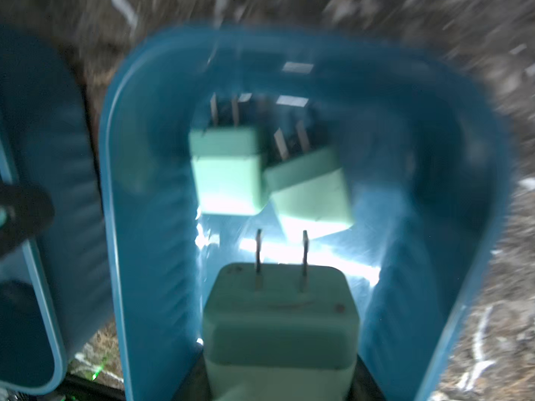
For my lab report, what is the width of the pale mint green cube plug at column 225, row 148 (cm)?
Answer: 4.2
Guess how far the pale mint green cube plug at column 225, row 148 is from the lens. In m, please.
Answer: 0.142
